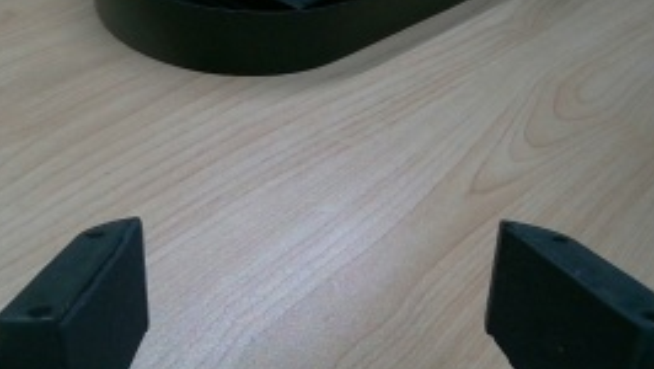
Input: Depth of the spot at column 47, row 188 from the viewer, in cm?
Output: ~18.0 centimetres
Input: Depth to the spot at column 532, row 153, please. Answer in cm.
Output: ~23.8 centimetres
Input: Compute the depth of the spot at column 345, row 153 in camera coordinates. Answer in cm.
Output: ~21.8 centimetres
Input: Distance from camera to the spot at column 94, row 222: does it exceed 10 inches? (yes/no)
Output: no
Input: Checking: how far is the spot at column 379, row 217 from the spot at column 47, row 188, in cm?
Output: ~11.9 centimetres
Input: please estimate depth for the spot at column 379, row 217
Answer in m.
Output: ~0.195 metres
